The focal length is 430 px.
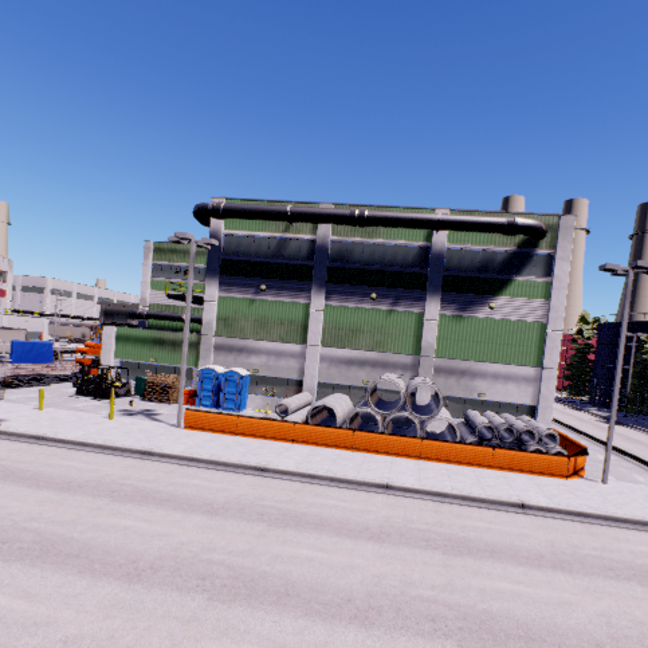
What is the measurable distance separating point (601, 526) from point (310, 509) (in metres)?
10.1

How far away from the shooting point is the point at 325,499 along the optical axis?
14.5m

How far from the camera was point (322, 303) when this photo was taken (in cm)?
3062

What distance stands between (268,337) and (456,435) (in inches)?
599

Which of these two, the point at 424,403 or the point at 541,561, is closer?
the point at 541,561

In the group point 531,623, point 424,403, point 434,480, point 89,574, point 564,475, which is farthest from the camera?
point 424,403

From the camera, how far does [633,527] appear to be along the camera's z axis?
1370cm

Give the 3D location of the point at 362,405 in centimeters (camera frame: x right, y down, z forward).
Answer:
(230, 478, 2432)

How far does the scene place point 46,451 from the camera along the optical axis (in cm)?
1762

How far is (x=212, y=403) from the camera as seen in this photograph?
30.1 meters

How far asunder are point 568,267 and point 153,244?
142ft

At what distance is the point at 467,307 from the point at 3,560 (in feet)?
86.8

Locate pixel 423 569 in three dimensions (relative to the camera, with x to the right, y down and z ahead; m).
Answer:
(2.51, 6.18, 10.11)

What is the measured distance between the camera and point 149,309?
5131 cm

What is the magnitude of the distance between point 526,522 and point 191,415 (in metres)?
16.4

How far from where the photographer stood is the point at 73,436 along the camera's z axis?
757 inches

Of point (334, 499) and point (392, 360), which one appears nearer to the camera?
point (334, 499)

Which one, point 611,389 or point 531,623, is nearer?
point 531,623

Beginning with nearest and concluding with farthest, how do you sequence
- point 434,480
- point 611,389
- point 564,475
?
point 434,480, point 564,475, point 611,389

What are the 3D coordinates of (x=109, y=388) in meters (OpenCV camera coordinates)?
(-14.82, 4.61, 30.44)

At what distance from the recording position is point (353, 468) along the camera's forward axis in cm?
1759

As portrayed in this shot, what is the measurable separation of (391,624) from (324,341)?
2324 cm

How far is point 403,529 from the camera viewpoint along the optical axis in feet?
40.8
